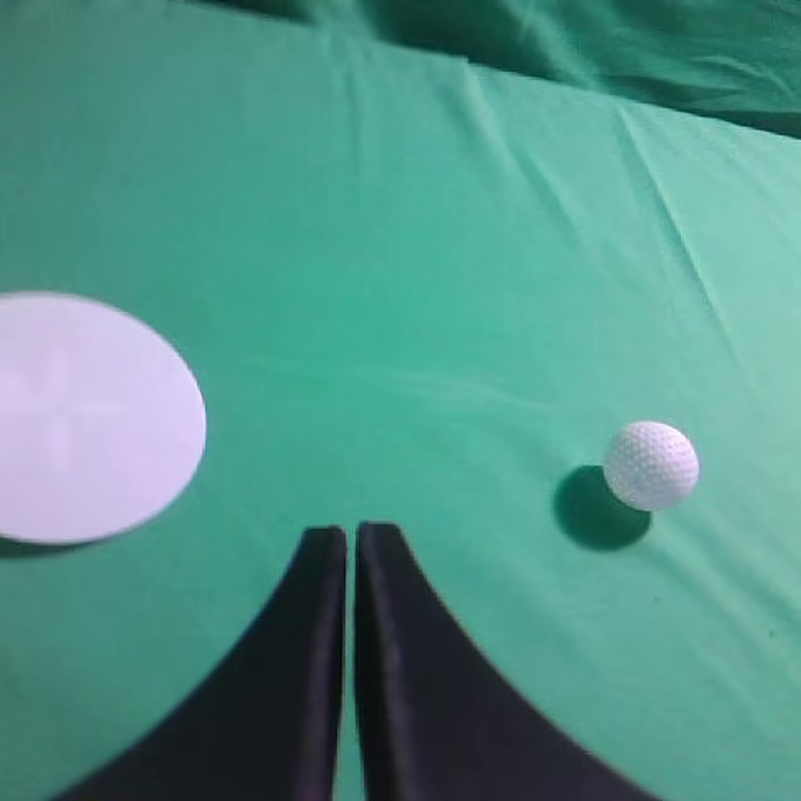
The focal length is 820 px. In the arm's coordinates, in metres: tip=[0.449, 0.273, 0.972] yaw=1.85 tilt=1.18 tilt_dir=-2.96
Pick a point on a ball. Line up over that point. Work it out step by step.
Ball: at (651, 466)
Where the gripper would land: below the picture
Gap right in the picture ≈ 0.166 m
Gap up in the picture ≈ 0.163 m
Picture right, in the arm's axes = (cos(yaw), sin(yaw)) = (cos(1.85), sin(1.85)) = (-0.276, 0.961)
Picture up, in the arm's axes = (-sin(yaw), cos(yaw)) = (-0.961, -0.276)
Move = gap right * picture right + gap up * picture up = 0.166 * (-0.276, 0.961) + 0.163 * (-0.961, -0.276) = (-0.202, 0.115) m
Goal = tip + move = (0.449, 0.273) + (-0.202, 0.115) = (0.247, 0.388) m
Length of the move = sqrt((-0.202)^2 + 0.115^2) = 0.232 m
Lined up already (within 0.02 m)? 0.232 >= 0.02, so no
